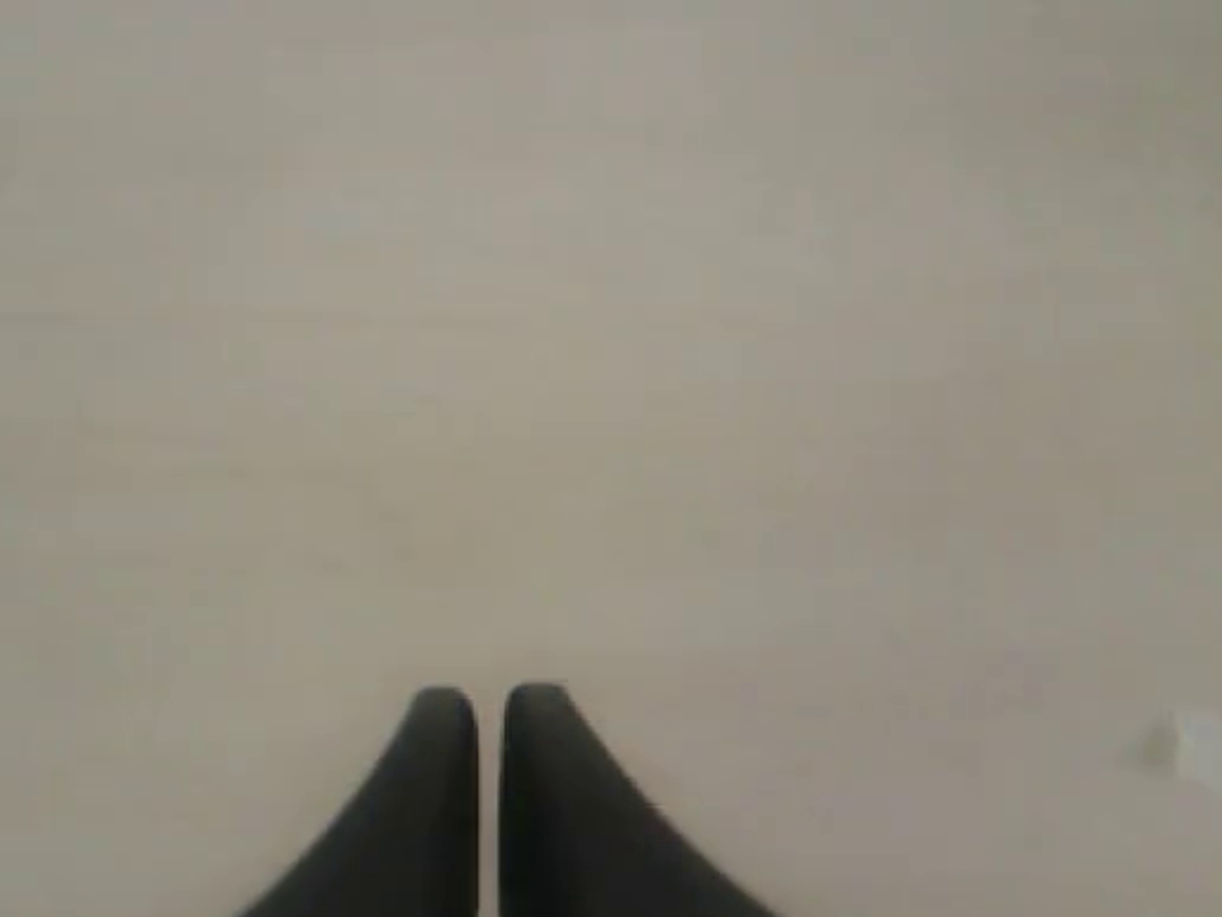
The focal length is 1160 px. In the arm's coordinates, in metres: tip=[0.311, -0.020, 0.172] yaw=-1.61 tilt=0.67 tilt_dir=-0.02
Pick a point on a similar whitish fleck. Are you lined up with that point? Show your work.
Similar whitish fleck: pixel (1190, 742)
Where the gripper would land if lowered straight down: (501, 863)
Offset right in the picture ~ 0.176 m
Offset up in the picture ~ 0.031 m
Picture right, in the arm's axes = (cos(yaw), sin(yaw)) = (cos(-1.61), sin(-1.61)) = (-0.039, -0.999)
Picture up, in the arm's axes = (-sin(yaw), cos(yaw)) = (0.999, -0.039)
Move = offset right * picture right + offset up * picture up = 0.176 * (-0.039, -0.999) + 0.031 * (0.999, -0.039) = (0.024, -0.177) m
Goal = tip + move = (0.311, -0.020) + (0.024, -0.177) = (0.335, -0.197) m
Distance to move = sqrt(0.024**2 + (-0.177)**2) = 0.179 m
Lined up (within 0.02 m)? 0.179 >= 0.02, so no
